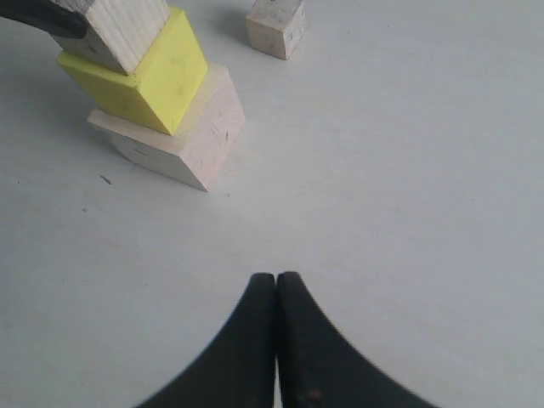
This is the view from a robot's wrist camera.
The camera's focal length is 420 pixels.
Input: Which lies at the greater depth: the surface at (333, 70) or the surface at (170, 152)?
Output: The surface at (333, 70)
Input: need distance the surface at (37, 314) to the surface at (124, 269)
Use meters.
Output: 0.080 m
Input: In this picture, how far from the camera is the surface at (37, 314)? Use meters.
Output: 0.354 m
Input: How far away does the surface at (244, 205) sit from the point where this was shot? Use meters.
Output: 0.360 m
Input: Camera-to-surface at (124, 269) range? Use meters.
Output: 0.356 m
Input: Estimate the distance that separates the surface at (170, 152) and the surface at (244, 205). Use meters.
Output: 0.088 m
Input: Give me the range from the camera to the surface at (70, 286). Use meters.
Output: 0.359 m
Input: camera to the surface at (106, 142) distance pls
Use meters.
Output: 0.404 m
